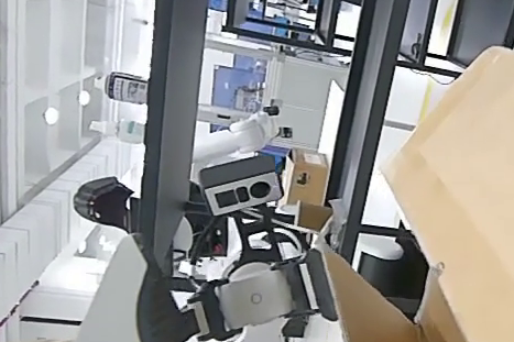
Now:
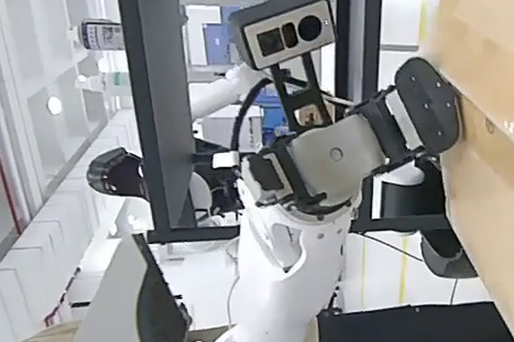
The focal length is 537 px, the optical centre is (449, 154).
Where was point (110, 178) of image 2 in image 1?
[96, 205]
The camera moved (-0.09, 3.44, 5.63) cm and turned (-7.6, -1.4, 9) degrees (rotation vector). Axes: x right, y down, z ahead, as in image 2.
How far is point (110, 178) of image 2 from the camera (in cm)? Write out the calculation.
Match in image 1: (96, 205)
Lens distortion: too large to triangulate
Depth ≈ 160.3 cm
